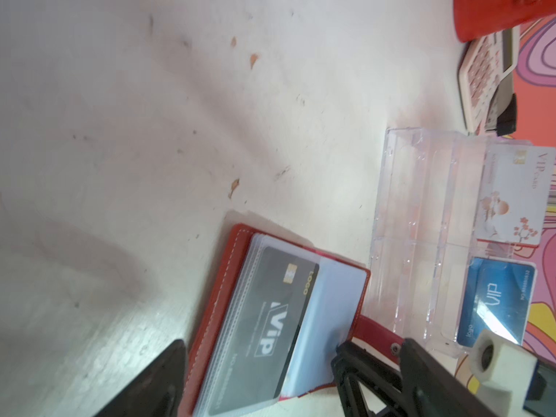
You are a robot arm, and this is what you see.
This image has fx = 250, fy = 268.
Input: Need depth of the blue credit card at 499,282 from the camera.
A. 12 centimeters
B. 25 centimeters
Output: B
Input: In this wrist-cam shot, is the blue credit card at 499,282 on the left or the right side of the fingers?
A. right
B. left
Output: A
Input: How far should the hand move laterally to line up with the dark grey VIP credit card at 273,309? Round it.
Output: Left by 1 centimeter.
Input: Along the gripper's forward direction, how far do the fingertips have left to the dark grey VIP credit card at 273,309?
A. 3 centimeters
B. 5 centimeters
C. 7 centimeters
Output: B
